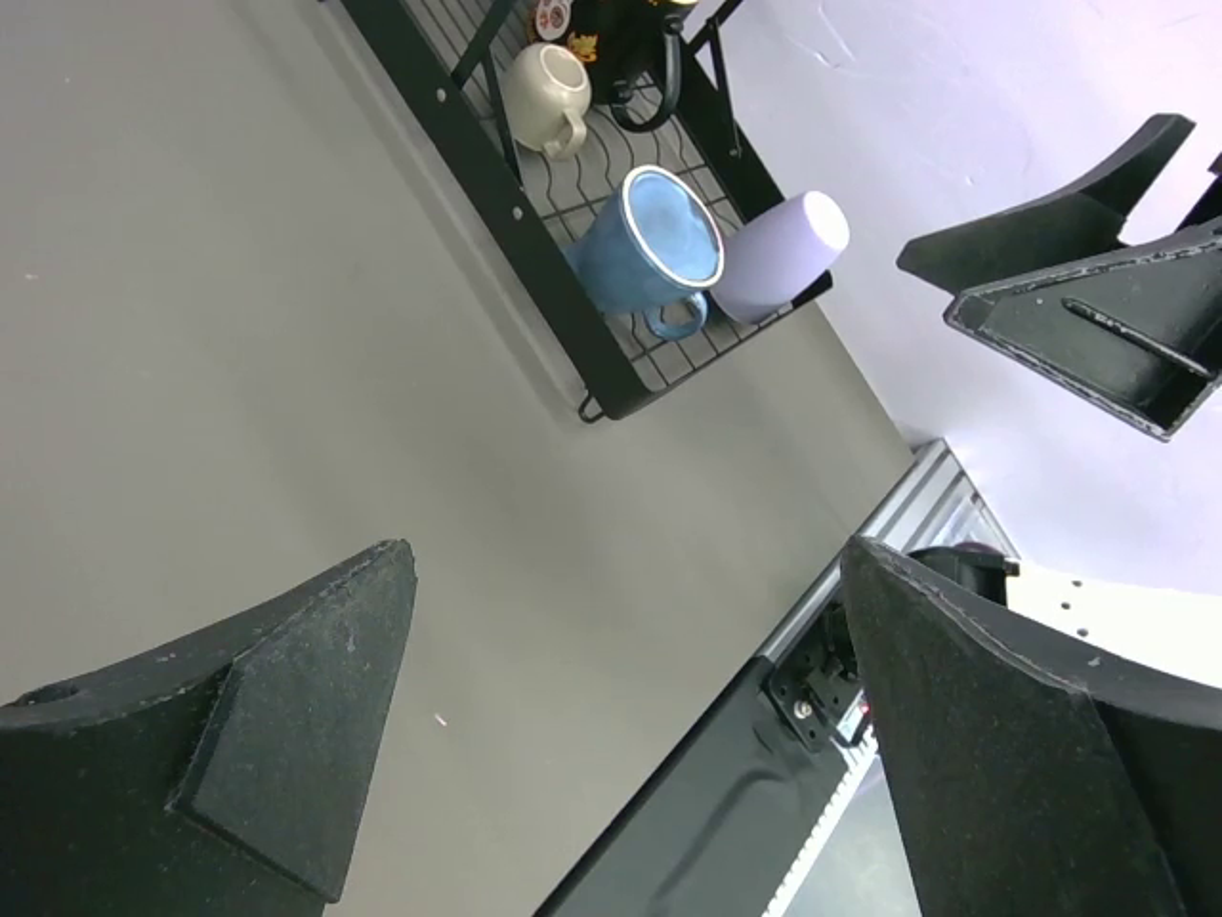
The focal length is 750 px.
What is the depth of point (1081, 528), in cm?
78.8
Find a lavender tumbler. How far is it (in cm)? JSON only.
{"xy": [783, 255], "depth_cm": 59.5}
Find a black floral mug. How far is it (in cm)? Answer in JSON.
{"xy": [631, 39], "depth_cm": 58.2}
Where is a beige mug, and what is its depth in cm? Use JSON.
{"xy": [545, 98], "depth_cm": 54.4}
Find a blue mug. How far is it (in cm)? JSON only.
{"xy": [650, 237], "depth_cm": 50.5}
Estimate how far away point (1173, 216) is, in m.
0.607
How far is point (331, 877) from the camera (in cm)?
11.0
